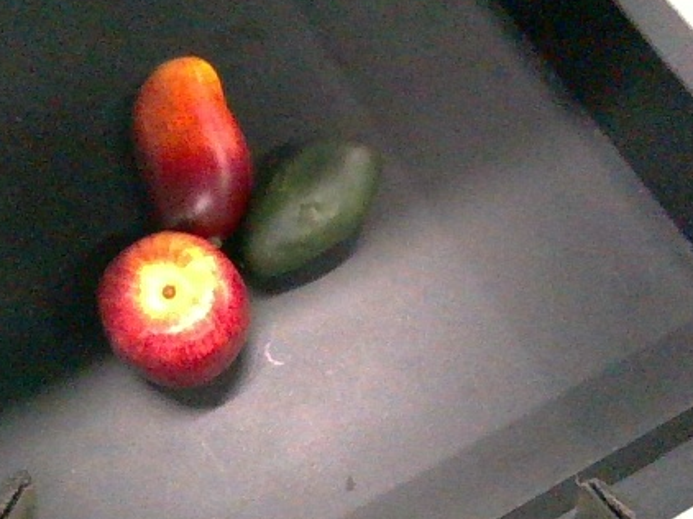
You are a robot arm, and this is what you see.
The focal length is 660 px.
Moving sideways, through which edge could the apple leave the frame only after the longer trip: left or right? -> right
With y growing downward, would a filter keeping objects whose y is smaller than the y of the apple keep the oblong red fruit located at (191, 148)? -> yes
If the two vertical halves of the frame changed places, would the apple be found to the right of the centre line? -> yes
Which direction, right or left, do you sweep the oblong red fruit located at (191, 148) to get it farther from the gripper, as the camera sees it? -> left
